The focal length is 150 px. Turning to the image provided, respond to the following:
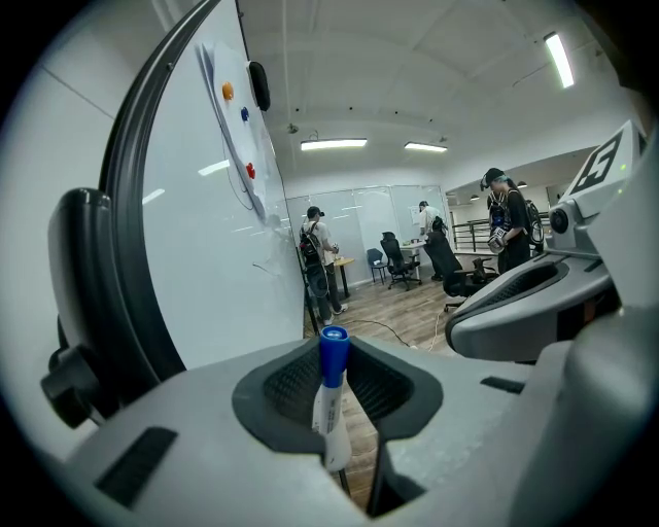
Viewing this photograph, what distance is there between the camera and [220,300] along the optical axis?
107mm

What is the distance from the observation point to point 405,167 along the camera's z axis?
3625 millimetres

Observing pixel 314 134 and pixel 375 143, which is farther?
pixel 375 143

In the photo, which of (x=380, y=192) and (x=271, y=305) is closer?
(x=271, y=305)

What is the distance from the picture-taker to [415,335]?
60.21 inches

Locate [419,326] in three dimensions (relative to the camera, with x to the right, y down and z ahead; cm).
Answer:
(108.4, 78.9, 164.9)

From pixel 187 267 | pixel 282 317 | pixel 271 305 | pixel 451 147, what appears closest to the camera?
pixel 187 267

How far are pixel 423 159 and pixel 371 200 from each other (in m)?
2.283

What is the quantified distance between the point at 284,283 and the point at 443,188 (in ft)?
17.641

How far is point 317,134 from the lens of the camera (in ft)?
8.921

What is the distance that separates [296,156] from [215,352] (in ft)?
12.986

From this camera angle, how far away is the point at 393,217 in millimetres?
3676

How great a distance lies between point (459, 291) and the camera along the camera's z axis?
4.507ft

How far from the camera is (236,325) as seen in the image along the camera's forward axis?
11.9cm

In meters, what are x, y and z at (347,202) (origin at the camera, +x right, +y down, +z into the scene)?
(0.418, -1.413, 3.536)

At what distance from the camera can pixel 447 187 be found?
148.06 inches

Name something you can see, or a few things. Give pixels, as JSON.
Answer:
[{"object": "marker", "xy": [331, 408]}]

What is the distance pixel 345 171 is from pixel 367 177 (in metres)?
0.561
